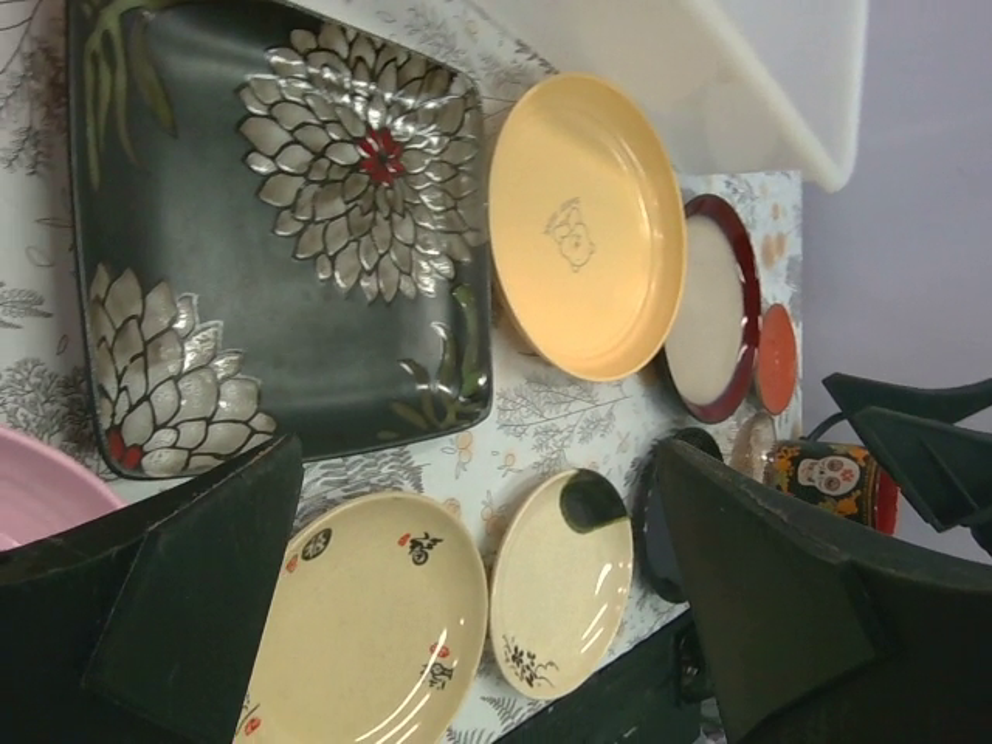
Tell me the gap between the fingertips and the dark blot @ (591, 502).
30.1cm
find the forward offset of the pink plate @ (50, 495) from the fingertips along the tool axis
1.5cm
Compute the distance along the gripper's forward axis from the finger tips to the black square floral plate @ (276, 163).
16.0cm
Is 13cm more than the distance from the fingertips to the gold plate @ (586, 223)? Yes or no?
no
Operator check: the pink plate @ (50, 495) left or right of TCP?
left
